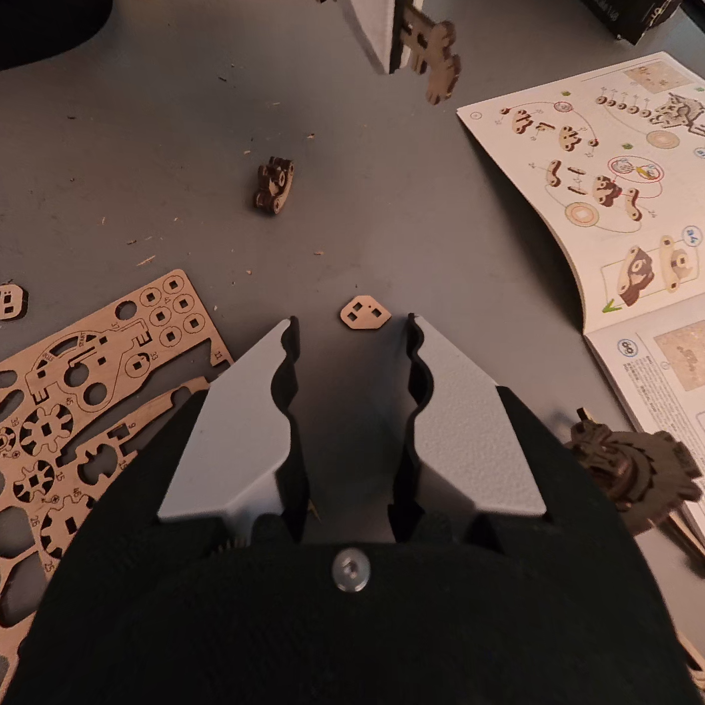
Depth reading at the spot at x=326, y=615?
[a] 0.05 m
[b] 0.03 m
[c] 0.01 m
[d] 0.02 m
a
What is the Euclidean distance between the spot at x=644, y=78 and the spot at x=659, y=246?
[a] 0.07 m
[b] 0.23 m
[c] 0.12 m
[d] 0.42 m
c
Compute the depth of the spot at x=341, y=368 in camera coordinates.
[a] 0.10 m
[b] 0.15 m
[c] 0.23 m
b
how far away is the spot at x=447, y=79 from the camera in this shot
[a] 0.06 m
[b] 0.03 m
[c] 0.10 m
c
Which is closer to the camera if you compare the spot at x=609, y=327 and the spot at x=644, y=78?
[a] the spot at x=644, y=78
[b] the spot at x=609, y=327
b
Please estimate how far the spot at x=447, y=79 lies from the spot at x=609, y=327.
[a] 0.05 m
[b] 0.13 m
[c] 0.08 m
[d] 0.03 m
b
